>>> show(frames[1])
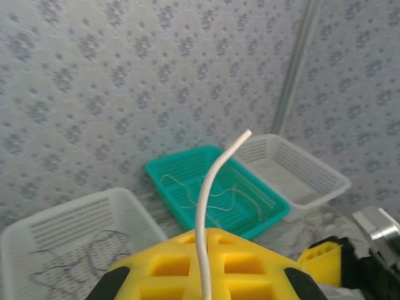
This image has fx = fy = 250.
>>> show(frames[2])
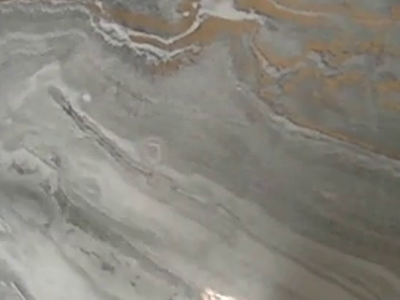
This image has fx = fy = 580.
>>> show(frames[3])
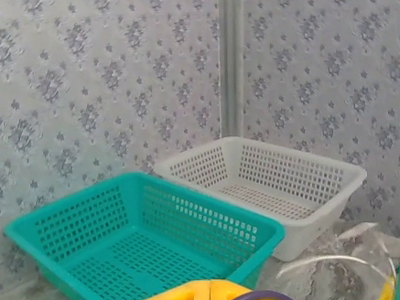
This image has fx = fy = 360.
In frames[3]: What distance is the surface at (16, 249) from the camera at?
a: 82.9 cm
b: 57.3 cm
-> b
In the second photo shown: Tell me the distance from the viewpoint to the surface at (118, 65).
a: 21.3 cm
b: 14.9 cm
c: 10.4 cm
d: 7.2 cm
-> c
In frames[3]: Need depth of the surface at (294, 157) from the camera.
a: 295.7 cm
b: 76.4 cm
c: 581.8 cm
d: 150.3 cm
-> b
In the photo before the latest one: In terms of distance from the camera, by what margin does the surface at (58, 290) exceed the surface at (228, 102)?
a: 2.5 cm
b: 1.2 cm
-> a
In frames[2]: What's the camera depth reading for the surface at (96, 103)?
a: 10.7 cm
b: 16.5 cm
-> a
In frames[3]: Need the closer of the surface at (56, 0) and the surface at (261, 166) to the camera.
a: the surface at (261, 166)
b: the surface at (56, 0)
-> b
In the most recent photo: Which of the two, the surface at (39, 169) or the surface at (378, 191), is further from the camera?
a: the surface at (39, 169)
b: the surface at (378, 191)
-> b
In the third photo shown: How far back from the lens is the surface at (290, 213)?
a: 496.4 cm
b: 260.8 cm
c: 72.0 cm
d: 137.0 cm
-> c
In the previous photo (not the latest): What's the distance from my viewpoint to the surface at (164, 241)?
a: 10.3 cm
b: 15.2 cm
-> a
